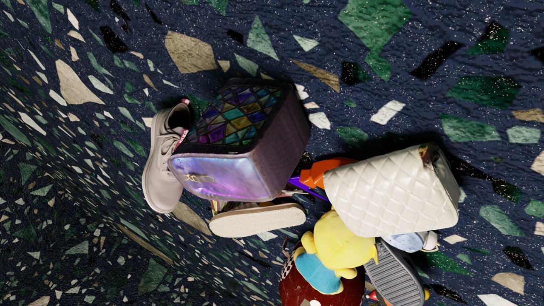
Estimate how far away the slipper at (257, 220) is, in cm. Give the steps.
Opposite edges: (209, 228), (303, 208)
Actual size across the line of sight ≈ 25.4 cm
Size in pixels = √((303 - 209)² + (228 - 208)²) = 96 px
Focal length ≈ 390 px
Depth = focal length × actual size / size in pixels = 390 × 25.4 / 96 = 103.2 cm
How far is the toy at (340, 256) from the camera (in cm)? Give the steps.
Opposite edges: (317, 290), (373, 237)
Actual size across the line of sight ≈ 16.5 cm
Size in pixels = √((373 - 317)² + (290 - 237)²) = 77 px
Depth = focal length × actual size / size in pixels = 390 × 16.5 / 77 = 83.6 cm
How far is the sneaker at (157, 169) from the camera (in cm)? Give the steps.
Opposite edges: (173, 106), (160, 213)
Actual size across the line of sight ≈ 24.3 cm
Size in pixels = √((173 - 160)² + (213 - 106)²) = 108 px
Depth = focal length × actual size / size in pixels = 390 × 24.3 / 108 = 87.8 cm
